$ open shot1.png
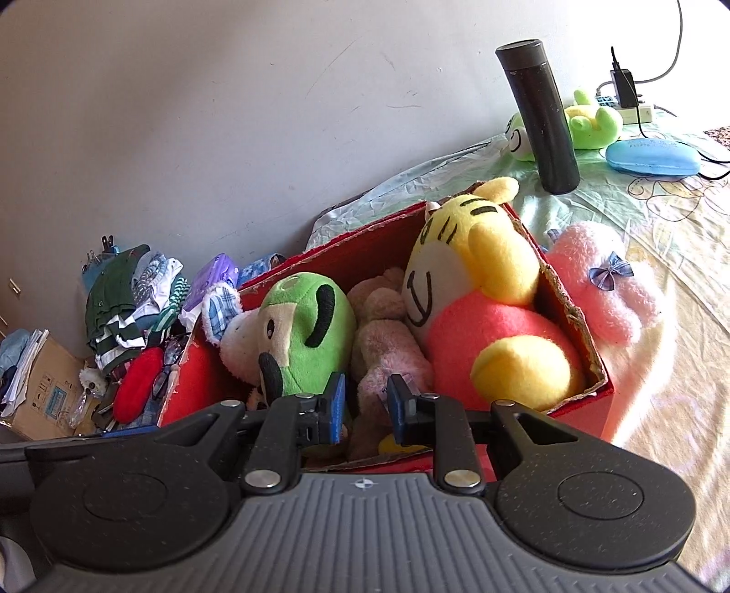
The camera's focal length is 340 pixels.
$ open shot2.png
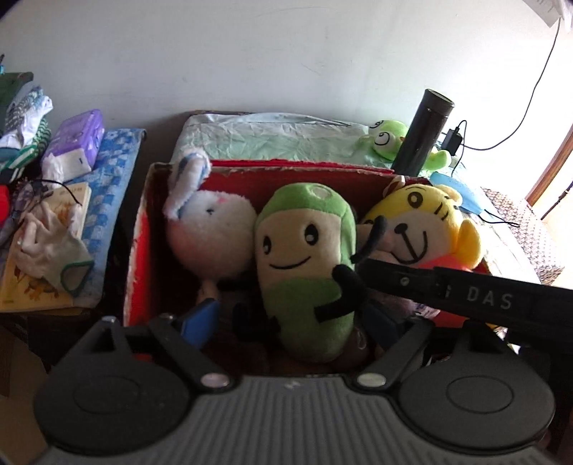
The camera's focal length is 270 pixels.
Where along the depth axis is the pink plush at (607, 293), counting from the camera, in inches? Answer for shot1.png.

8.9 inches

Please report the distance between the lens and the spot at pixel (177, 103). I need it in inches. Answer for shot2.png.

20.9 inches

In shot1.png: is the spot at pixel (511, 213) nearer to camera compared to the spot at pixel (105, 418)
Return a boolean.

true

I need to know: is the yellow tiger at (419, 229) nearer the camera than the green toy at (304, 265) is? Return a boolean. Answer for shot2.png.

false

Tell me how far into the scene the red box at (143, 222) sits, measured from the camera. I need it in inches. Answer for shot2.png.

6.4 inches

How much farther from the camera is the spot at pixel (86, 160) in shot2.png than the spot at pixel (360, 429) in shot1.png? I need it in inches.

5.3 inches

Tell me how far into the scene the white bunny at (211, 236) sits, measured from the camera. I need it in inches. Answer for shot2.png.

7.4 inches

